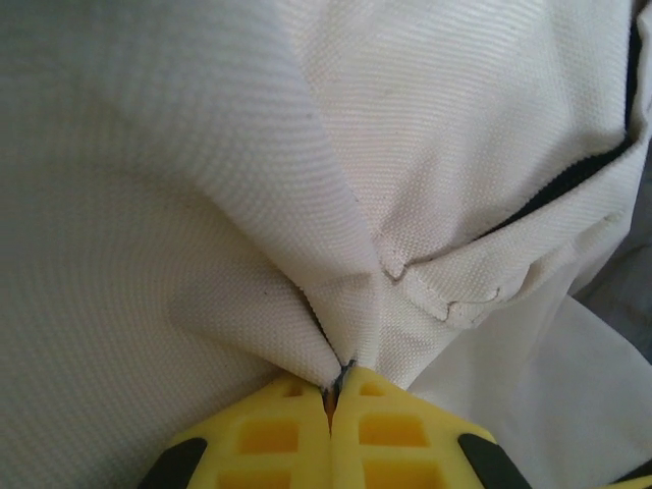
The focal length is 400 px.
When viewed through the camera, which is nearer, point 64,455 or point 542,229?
point 64,455

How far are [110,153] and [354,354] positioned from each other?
62mm

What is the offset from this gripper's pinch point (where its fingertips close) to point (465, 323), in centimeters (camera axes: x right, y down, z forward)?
(3.6, -1.2, 1.6)

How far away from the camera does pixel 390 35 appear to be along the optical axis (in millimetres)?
80

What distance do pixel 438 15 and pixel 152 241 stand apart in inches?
2.86

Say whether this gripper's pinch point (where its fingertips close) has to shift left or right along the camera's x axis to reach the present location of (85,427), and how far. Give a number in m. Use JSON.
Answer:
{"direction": "left", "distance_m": 0.041}

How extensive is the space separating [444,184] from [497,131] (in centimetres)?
2.1

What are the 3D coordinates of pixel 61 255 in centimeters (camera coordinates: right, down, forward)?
(-4.1, 0.2, 6.1)

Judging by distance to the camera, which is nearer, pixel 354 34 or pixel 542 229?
pixel 354 34

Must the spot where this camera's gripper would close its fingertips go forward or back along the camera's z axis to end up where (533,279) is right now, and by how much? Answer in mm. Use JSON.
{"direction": "forward", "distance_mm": 26}

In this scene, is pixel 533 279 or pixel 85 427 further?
pixel 533 279

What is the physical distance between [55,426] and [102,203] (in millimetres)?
36

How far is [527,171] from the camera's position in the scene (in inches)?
4.21

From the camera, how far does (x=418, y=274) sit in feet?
0.330

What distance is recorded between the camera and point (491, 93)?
0.321 ft

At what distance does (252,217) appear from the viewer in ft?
0.212

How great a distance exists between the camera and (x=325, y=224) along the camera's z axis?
2.81 inches

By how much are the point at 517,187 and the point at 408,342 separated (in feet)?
0.166

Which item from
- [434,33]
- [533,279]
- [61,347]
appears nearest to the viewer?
[61,347]

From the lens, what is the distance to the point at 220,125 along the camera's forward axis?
5.4cm

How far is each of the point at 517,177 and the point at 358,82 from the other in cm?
5.3

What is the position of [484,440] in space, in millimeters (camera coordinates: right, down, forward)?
(24, 31, 62)

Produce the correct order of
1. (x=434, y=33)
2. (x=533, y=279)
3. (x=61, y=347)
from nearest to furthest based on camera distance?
(x=61, y=347)
(x=434, y=33)
(x=533, y=279)

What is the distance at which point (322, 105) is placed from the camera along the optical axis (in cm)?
7.8

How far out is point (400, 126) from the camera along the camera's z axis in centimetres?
8.9

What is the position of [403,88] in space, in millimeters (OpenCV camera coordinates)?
(17, -33, 86)

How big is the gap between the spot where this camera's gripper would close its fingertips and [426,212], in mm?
48
